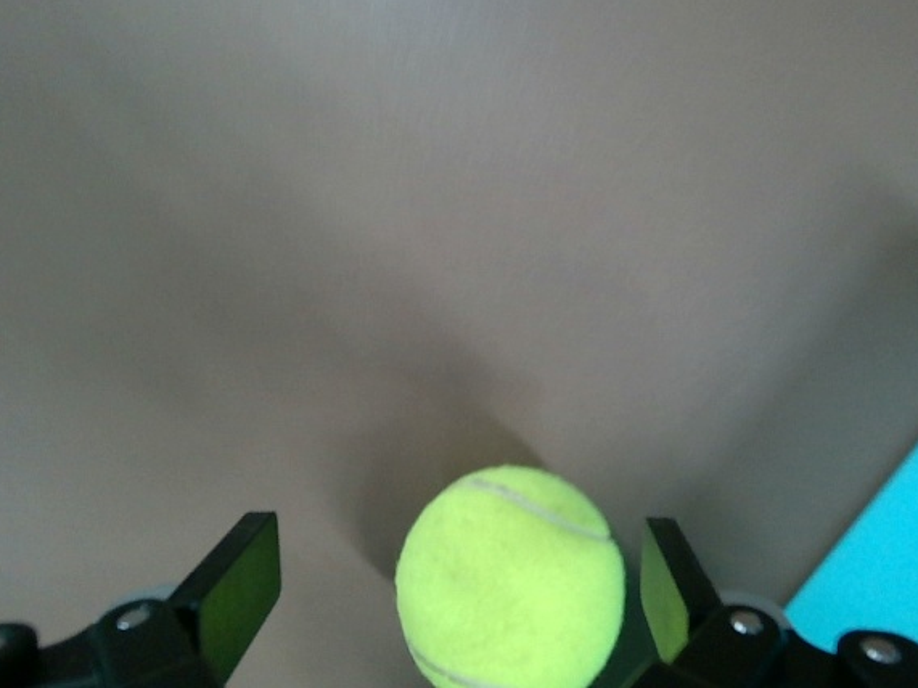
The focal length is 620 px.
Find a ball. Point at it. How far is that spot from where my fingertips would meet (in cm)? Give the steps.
Where the fingertips would meet: at (466, 531), depth: about 16.4 cm
Ball: at (512, 576), depth: about 15.2 cm
Ahead = object depth - fingertip depth = 15.2 - 16.4 = -1.2 cm
Right of the fingertips: about 1.2 cm
Down from the fingertips: about 0.7 cm
Straight-line distance = sqrt(ahead^2 + right^2 + down^2) = sqrt((-1.2)^2 + 1.2^2 + 0.7^2) = 1.8 cm
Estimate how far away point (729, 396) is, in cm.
21.6
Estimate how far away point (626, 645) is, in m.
0.220
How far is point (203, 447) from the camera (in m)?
0.211
